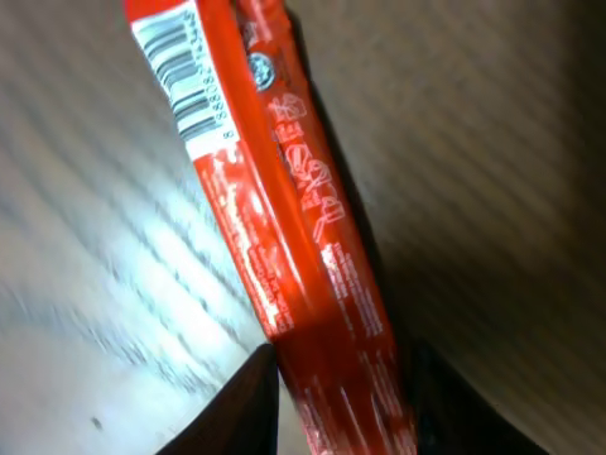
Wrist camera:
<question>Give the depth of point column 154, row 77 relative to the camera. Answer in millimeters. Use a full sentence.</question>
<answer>Relative to the camera, point column 154, row 77 sits at a depth of 98 millimeters.</answer>
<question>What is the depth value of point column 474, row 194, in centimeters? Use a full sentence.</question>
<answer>Relative to the camera, point column 474, row 194 sits at a depth of 9.0 centimeters.</answer>
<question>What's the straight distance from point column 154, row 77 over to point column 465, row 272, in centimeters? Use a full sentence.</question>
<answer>Going straight from point column 154, row 77 to point column 465, row 272 covers 8.6 centimeters.</answer>
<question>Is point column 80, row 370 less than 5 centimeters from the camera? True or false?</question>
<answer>false</answer>
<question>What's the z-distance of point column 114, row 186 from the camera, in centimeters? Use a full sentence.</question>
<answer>From where the picture was taken, point column 114, row 186 is about 10.5 centimeters away.</answer>
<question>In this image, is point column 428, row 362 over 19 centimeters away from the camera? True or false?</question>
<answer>false</answer>
